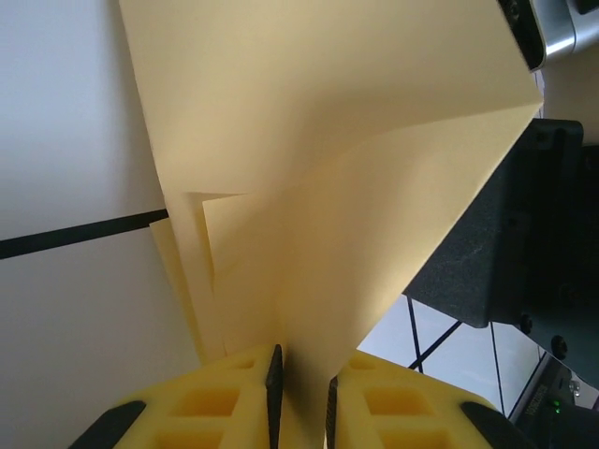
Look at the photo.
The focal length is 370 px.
So how far away from us is the spot at pixel (566, 342) in this picture (cm)?
Answer: 10.1 centimetres.
What's the camera depth reading for the spot at pixel (146, 313) (cm)?
Answer: 10.0 centimetres.
Of the spot at pixel (230, 143) and the spot at pixel (535, 354), which sits deeper in the scene?
Answer: The spot at pixel (535, 354).
How far is the spot at pixel (78, 265) from where the picture was taken (cm)?
Answer: 8.9 centimetres.
What depth does the camera see the spot at pixel (417, 343) at (cm)?
Answer: 19.3 centimetres.
